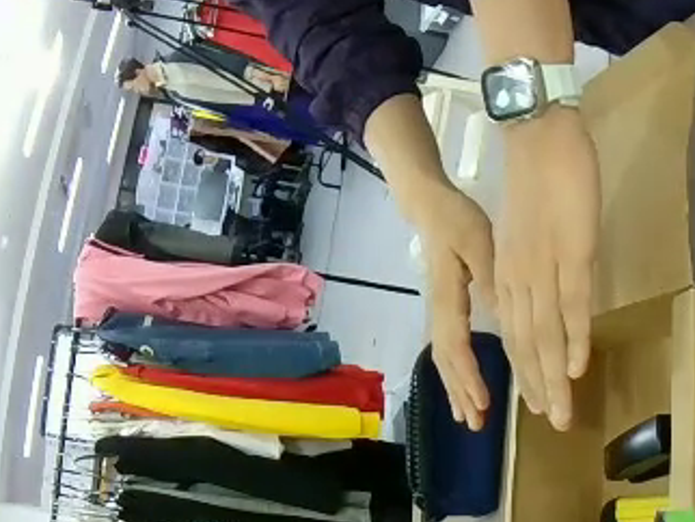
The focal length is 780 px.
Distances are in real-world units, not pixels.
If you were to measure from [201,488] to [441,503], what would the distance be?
4.261ft

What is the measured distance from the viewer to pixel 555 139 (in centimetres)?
46.8

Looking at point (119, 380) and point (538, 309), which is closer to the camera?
point (538, 309)

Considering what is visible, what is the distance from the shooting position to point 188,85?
403.8cm

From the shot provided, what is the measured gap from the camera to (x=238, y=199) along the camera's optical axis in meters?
7.280

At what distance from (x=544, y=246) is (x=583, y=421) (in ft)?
0.804

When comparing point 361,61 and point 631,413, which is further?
point 361,61

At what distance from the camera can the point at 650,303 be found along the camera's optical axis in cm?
49.2

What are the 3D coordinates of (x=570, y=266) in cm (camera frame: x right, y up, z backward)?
(13.7, -0.3, -46.7)

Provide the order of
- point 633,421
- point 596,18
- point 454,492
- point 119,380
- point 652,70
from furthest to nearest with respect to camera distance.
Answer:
point 119,380, point 454,492, point 596,18, point 633,421, point 652,70

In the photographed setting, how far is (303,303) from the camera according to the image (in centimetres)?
225.8

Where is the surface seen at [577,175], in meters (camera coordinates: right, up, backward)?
(0.140, 0.054, -0.464)

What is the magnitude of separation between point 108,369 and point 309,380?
1.782 feet

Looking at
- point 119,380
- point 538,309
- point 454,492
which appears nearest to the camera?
point 538,309

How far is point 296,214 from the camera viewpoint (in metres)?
7.386

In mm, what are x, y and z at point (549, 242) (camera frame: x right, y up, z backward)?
(125, 12, -475)

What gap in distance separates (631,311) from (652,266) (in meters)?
0.052

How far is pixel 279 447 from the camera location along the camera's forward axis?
6.412 ft

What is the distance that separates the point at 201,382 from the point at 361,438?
442 mm

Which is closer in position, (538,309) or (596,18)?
(538,309)

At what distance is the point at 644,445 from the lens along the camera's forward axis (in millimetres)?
506

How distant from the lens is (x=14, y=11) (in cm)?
455.1

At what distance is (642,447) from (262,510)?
63.22 inches
